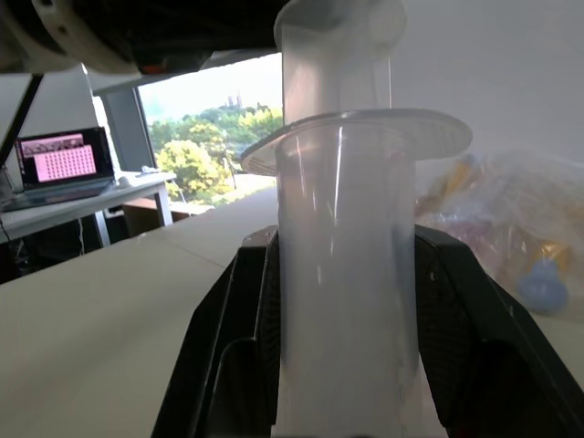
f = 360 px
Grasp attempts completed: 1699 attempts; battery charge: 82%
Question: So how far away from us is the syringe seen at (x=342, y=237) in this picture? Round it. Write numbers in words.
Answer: three inches

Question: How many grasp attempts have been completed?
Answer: 1699 attempts

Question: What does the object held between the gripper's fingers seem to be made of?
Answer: It seems to be made of translucent plastic.

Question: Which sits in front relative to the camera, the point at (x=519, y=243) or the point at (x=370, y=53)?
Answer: the point at (x=370, y=53)

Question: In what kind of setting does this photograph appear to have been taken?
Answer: An indoor workspace or office

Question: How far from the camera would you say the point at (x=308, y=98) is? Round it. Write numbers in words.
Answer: four inches

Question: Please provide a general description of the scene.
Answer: A black gripper holds a translucent, flanged cylinder upright in front of a pale tabletop. A transparent bag of colourful items lies to the right, while an open laptop rests on a desk to the left. Green trees are visible through a window in the background.

